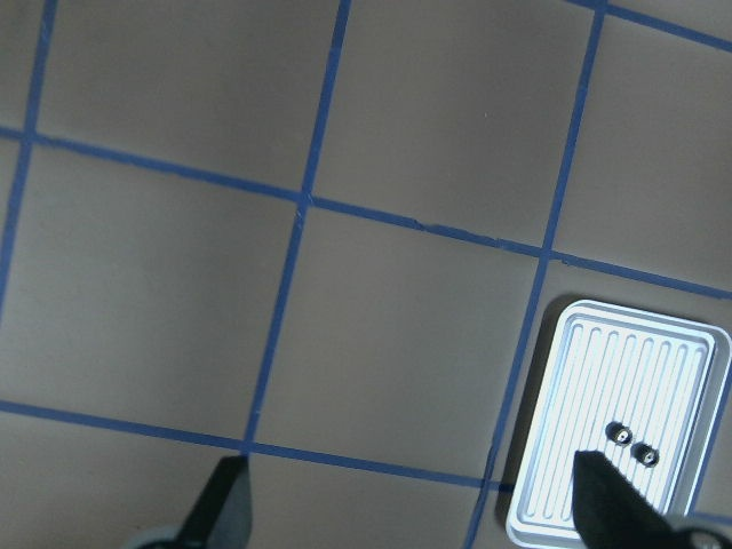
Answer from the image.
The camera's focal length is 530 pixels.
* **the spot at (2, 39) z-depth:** 42.8 cm
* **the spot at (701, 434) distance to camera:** 55.5 cm
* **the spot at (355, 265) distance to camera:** 48.9 cm
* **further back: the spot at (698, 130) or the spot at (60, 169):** the spot at (698, 130)
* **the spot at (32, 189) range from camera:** 44.5 cm
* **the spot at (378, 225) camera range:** 48.7 cm
